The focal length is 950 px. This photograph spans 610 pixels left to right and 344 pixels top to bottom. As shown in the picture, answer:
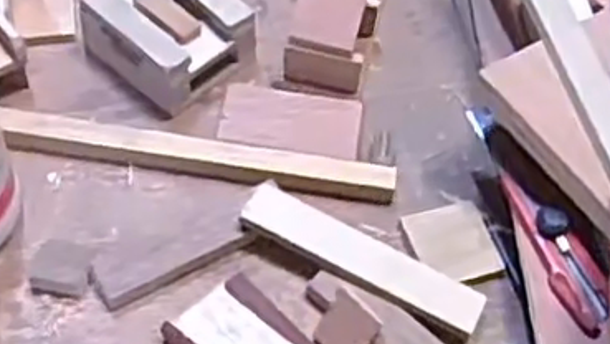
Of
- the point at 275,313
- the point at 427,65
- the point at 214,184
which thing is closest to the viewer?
the point at 275,313

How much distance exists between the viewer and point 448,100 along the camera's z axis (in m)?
0.757

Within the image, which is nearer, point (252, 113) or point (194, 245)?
point (194, 245)

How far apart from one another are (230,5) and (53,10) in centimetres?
15.2

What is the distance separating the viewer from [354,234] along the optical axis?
65.9 cm

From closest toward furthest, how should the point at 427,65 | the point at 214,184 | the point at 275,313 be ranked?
1. the point at 275,313
2. the point at 214,184
3. the point at 427,65

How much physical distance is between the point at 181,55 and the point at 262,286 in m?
0.184

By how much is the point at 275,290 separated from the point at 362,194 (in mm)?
100

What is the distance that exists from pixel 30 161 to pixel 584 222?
39.2cm

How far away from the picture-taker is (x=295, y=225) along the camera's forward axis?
659 millimetres

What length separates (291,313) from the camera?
0.643 m

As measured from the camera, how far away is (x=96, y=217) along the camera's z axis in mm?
668

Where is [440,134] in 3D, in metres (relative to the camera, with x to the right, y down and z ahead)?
(0.106, -0.029, 0.738)

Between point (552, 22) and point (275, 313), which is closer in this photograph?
point (275, 313)

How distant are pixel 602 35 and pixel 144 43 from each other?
13.41 inches

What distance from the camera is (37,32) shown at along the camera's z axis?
2.496 feet

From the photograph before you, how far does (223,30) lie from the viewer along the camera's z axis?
725mm

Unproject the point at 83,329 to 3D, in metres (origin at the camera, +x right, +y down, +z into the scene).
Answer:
(-0.144, 0.102, 0.624)

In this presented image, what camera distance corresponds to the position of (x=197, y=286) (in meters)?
0.640

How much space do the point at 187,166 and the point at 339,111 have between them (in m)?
0.121

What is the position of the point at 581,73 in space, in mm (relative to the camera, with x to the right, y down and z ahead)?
(194, -69, 660)

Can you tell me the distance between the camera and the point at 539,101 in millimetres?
639

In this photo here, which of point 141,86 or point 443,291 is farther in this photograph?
point 141,86
